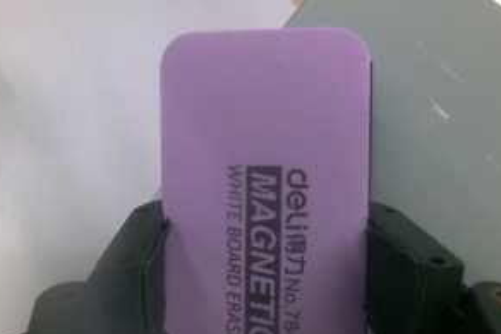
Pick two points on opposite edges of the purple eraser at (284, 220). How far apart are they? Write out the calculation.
Physical span ≈ 4.2 cm
Endpoints: (170, 220), (364, 220)
Apparent span = 364 - 170 = 194 px
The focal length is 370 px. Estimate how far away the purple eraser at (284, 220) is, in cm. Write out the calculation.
Depth = focal length · physical span / apparent span = 370 · 4.2 / 194 = 8.0 cm
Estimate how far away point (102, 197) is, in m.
0.227
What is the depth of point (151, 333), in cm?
7.2
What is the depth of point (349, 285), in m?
0.079
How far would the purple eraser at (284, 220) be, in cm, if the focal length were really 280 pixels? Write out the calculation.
Depth = focal length · physical span / apparent span = 280 · 4.2 / 194 = 6.1 cm
